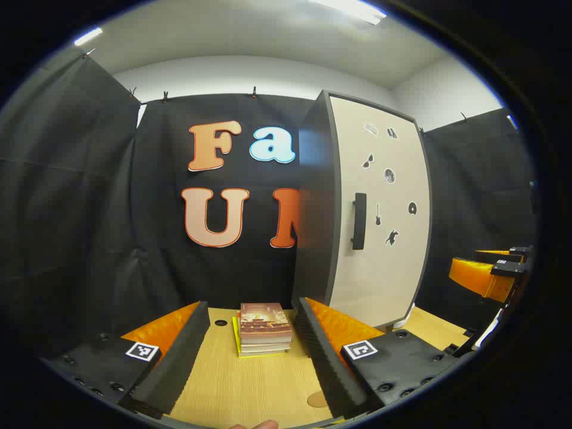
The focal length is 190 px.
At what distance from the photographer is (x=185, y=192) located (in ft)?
2.791

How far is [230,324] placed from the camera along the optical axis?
71.6cm

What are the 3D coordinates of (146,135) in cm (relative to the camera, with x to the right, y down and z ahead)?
(-74.7, -51.4, 77.6)

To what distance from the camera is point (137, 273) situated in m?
0.681

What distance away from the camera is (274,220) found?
0.930 meters

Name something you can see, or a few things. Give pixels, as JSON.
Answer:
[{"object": "square black-and-white marker", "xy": [360, 349]}]

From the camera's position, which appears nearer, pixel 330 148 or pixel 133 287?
pixel 330 148

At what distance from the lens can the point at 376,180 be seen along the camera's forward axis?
0.477 m

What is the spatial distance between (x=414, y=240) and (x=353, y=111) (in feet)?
1.577

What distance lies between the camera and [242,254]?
90.6 cm

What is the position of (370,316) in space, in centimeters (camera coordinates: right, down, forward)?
(28.7, 36.1, 49.3)

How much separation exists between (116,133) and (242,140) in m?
0.684

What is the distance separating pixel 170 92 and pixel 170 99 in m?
0.098

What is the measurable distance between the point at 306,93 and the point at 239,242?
45.10 inches

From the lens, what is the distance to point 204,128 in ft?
2.919

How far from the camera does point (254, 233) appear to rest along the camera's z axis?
2.999ft

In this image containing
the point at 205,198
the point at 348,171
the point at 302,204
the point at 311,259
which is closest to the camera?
the point at 348,171

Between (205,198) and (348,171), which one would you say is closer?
(348,171)
